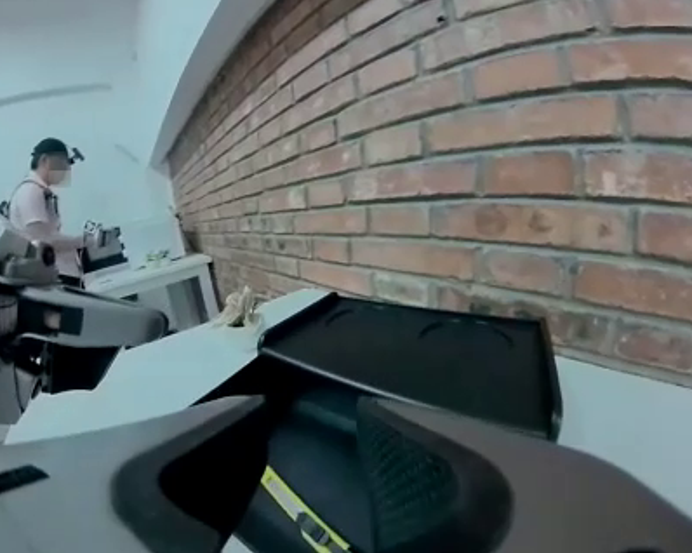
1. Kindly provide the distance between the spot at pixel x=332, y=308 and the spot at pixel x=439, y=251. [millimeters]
178 mm.
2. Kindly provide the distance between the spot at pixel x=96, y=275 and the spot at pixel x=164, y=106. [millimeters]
895 mm.
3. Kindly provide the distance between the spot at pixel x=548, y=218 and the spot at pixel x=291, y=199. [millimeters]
507 mm.
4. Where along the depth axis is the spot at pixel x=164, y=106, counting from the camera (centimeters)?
80.8 cm.
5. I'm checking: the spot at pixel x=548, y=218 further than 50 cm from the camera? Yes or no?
No.
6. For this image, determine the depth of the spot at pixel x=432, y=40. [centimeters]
27.7 cm.
